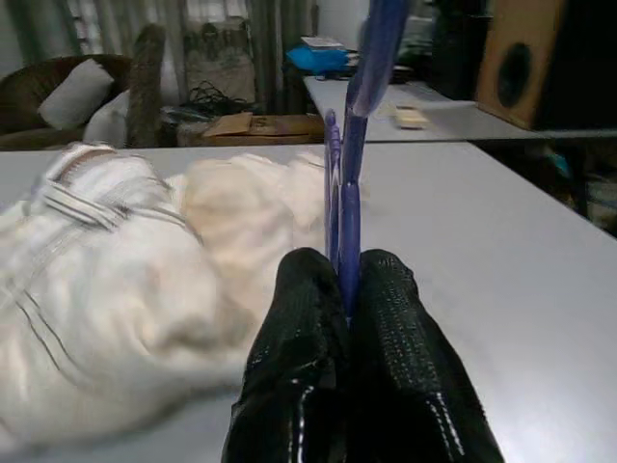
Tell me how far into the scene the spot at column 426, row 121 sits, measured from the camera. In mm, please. I'd say 779 millimeters.
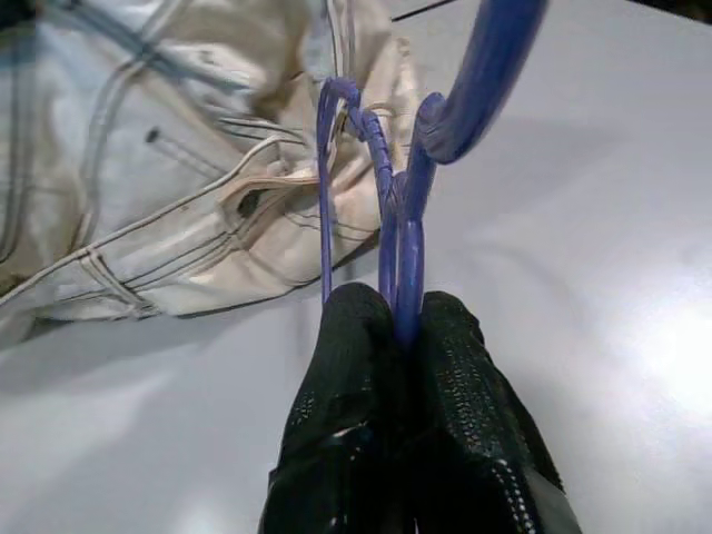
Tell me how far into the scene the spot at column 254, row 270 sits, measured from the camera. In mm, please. I'd say 257 millimeters.
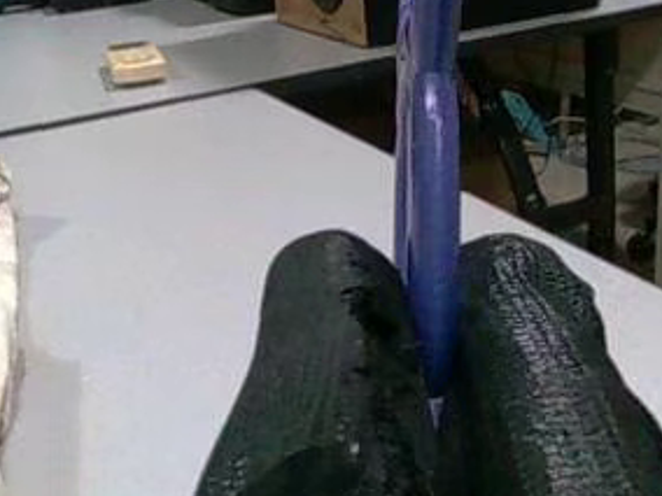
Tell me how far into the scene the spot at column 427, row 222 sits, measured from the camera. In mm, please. I'd say 85 millimeters.
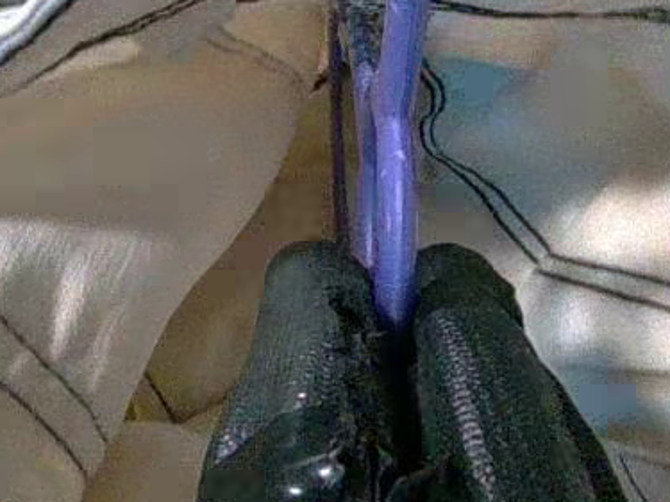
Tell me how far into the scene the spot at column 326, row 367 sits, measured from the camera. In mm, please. I'd say 66 millimeters.
